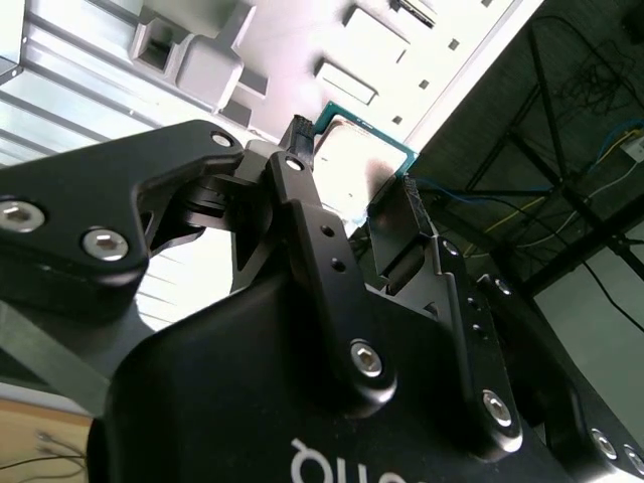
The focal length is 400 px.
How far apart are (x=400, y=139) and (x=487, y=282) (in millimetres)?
300

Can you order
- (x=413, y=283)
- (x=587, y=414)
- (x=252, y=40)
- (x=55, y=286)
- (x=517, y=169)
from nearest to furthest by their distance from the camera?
(x=55, y=286)
(x=587, y=414)
(x=413, y=283)
(x=252, y=40)
(x=517, y=169)

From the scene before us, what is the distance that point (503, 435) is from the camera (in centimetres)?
7.0

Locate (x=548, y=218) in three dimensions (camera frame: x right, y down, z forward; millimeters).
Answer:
(888, -82, 1535)

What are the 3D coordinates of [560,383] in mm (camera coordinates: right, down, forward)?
(61, 36, 100)

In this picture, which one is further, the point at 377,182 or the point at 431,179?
the point at 431,179

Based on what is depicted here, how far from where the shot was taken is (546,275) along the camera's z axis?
1.32 m

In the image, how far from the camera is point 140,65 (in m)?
0.30

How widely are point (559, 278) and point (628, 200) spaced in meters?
0.53

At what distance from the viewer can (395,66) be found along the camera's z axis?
1.135ft

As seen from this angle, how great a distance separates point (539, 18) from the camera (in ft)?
3.58

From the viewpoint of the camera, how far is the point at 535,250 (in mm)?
1631

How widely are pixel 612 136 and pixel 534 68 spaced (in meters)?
0.43

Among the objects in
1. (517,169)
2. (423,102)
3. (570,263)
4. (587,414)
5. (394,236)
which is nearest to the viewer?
(587,414)

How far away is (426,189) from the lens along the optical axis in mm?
1405

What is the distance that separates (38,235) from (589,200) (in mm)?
1799

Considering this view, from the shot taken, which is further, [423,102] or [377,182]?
[423,102]

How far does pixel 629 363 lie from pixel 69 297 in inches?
57.08

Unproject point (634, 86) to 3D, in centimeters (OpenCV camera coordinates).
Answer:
(98.3, -48.2, 123.2)

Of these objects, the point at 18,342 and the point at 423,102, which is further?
the point at 423,102

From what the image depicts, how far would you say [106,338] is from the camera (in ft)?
0.21

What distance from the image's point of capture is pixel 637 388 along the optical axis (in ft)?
3.61
